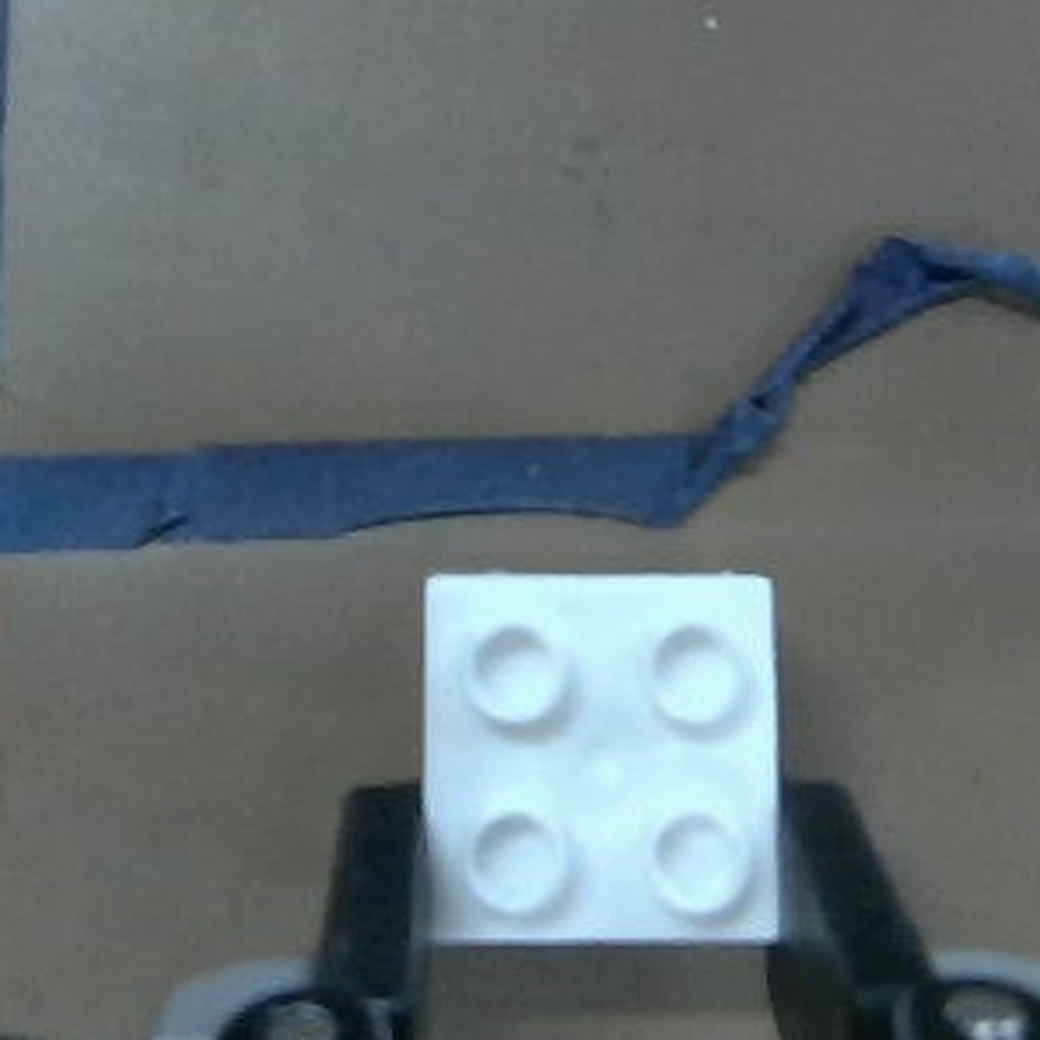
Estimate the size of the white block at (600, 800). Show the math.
Physical span ~ 3.1 cm
Edge pixels: (600, 576), (600, 940)
Apparent span = 940 - 576 = 364 px
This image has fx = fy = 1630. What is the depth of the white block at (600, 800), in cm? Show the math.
Distance from the camera = focal length * physical span / apparent span = 1630 * 3.1 / 364 = 13.9 cm
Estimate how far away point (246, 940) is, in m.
0.16
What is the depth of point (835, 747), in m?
0.17
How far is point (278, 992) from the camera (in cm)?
11.7
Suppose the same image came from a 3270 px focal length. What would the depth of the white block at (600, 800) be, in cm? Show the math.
Distance from the camera = focal length * physical span / apparent span = 3270 * 3.1 / 364 = 27.8 cm
